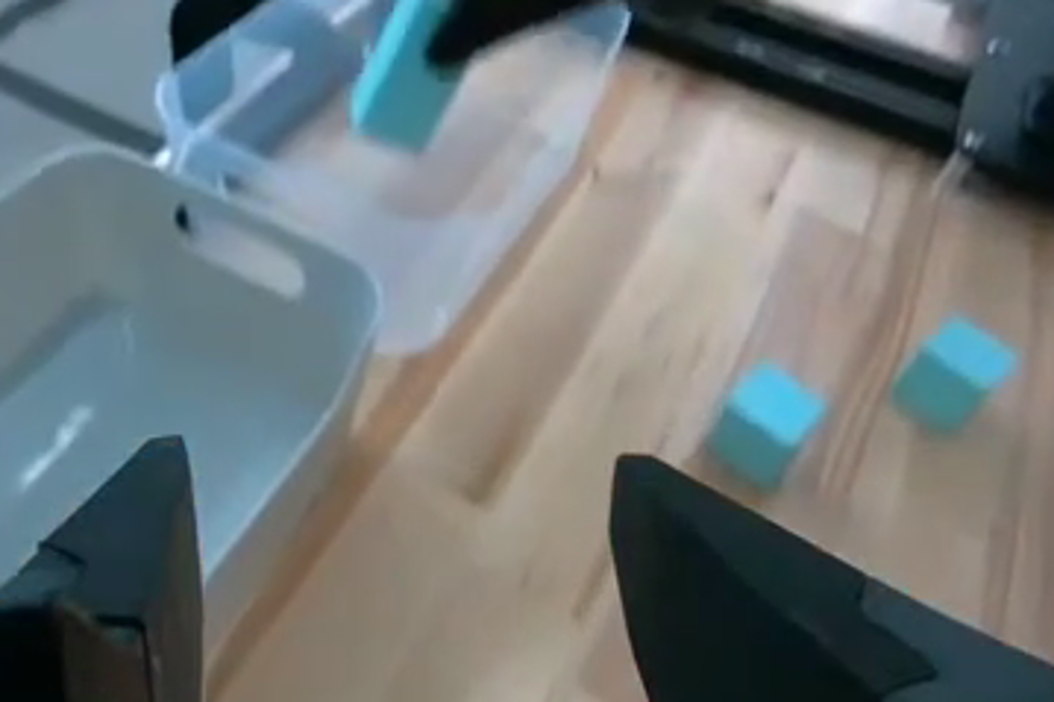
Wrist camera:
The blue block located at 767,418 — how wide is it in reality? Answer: 29 mm
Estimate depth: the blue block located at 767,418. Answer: 349 mm
